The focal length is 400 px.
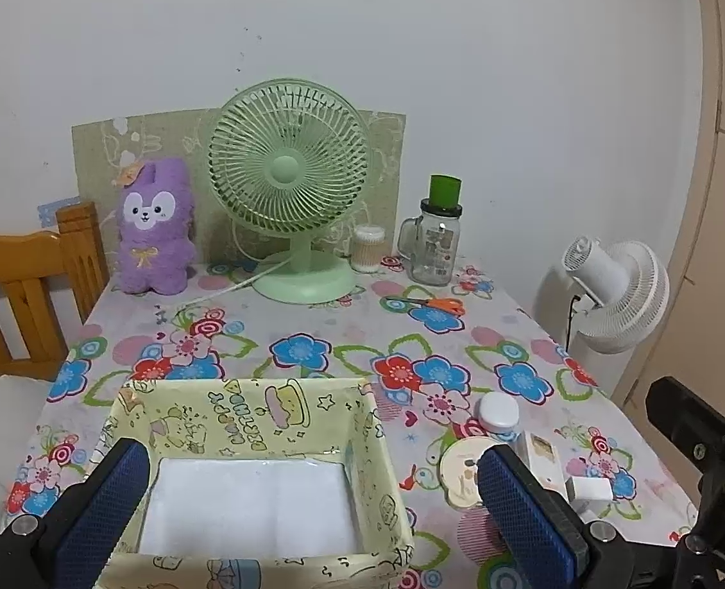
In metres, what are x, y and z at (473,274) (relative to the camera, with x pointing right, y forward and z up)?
(0.221, 0.761, 0.042)

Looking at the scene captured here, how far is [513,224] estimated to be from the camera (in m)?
0.86

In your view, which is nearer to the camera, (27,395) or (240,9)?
(27,395)

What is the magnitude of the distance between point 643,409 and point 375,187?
1295mm

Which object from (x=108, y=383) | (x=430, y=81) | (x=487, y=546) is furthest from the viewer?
(x=430, y=81)

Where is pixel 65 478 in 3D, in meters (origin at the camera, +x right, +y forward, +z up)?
(-0.274, 0.261, -0.169)

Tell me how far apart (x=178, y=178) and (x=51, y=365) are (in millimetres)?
491

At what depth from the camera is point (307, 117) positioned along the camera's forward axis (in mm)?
440

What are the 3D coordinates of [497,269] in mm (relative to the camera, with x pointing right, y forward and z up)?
(325, 909, 64)

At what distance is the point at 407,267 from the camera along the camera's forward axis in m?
0.75

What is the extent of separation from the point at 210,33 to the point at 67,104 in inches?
10.77

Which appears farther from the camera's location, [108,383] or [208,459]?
[108,383]

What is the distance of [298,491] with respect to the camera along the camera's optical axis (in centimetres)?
29.8

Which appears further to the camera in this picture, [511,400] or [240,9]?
[240,9]

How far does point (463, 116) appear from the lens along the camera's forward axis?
2.324 feet

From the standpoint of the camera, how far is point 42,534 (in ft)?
0.16

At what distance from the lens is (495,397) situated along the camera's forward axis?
0.42 m

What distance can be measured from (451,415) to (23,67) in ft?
2.83

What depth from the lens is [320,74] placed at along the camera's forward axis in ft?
1.98

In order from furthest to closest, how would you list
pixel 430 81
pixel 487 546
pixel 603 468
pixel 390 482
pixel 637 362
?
1. pixel 637 362
2. pixel 430 81
3. pixel 603 468
4. pixel 487 546
5. pixel 390 482

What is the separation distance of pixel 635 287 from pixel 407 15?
0.73 m

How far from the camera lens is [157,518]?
247 mm

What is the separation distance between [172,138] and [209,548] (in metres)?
0.61
